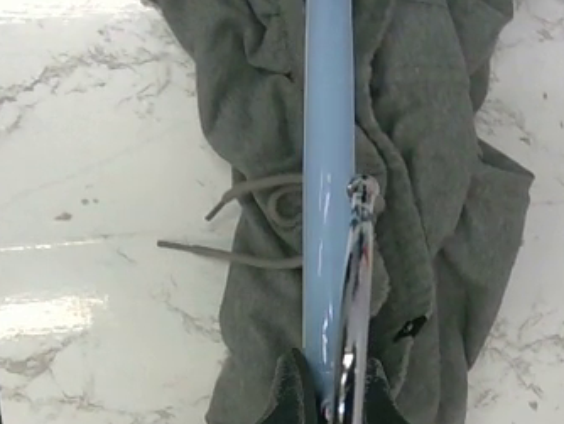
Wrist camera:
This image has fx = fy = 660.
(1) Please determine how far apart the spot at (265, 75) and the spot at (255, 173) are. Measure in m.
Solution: ~0.059 meters
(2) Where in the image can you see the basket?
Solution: No basket in view
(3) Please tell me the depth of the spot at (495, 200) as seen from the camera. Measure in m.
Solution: ~0.366 meters
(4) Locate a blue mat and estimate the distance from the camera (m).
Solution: Not visible
